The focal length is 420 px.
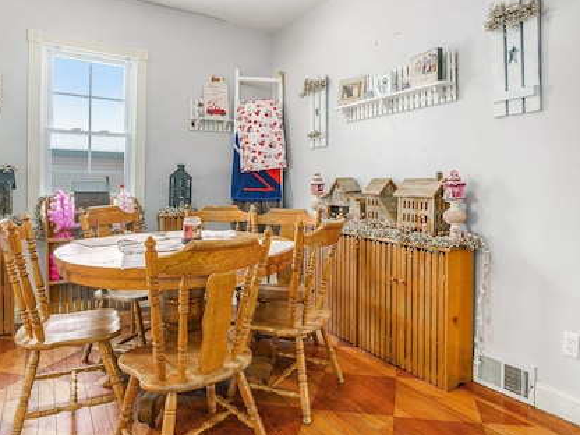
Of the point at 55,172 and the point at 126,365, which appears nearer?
the point at 126,365

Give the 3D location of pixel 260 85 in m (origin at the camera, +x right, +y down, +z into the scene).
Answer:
(-0.31, -1.43, 4.54)

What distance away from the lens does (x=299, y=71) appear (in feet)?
13.7

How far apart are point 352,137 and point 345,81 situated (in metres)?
0.47

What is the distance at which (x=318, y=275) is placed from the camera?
3485 millimetres

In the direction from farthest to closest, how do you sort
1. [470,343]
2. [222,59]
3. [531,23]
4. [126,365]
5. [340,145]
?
[222,59], [340,145], [470,343], [531,23], [126,365]

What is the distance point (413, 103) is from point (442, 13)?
23.9 inches

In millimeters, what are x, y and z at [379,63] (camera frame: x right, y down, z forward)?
(700, -1194, 3153)

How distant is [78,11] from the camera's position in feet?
12.1

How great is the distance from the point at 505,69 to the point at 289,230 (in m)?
1.79

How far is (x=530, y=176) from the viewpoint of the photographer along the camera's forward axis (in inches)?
85.8

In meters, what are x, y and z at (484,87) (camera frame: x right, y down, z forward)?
(1.17, -0.78, 2.40)

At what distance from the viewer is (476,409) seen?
2.20 metres

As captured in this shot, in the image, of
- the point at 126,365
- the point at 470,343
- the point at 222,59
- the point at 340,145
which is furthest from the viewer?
the point at 222,59

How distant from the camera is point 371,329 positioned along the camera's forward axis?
115 inches

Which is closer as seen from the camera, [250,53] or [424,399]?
[424,399]

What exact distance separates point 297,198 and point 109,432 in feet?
8.78

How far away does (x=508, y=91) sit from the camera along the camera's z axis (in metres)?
2.23

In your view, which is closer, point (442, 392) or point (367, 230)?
point (442, 392)

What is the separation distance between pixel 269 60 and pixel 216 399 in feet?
11.8

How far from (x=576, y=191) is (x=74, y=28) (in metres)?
3.96

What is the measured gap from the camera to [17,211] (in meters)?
3.57

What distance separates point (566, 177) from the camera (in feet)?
6.60
